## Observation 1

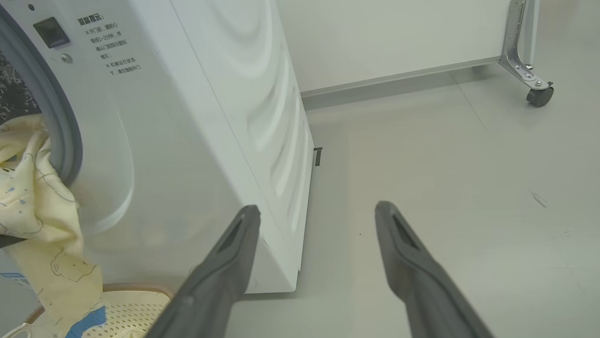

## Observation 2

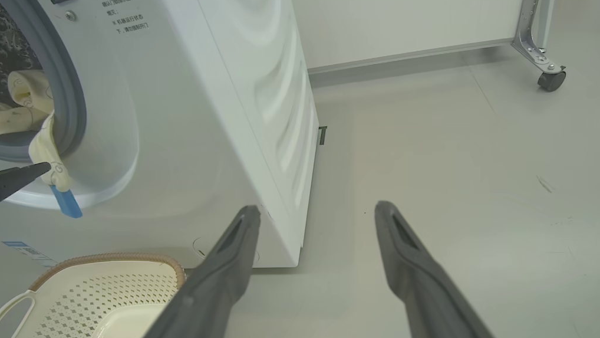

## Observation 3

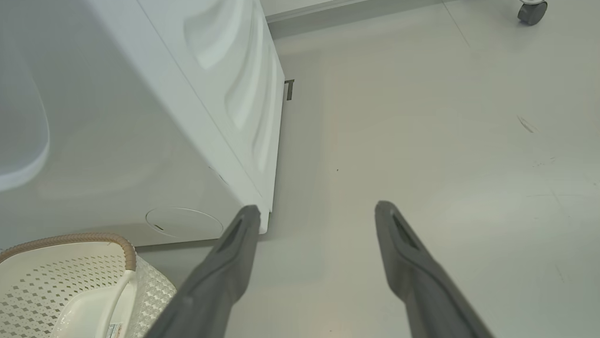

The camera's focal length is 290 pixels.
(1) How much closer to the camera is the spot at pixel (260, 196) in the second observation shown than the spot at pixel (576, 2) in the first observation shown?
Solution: 67.7 centimetres
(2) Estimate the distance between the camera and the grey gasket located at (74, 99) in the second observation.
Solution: about 31.6 centimetres
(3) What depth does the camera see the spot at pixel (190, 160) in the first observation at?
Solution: about 30.6 centimetres
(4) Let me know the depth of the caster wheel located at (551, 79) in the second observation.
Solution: about 66.3 centimetres
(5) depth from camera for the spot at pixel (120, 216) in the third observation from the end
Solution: about 38.8 centimetres
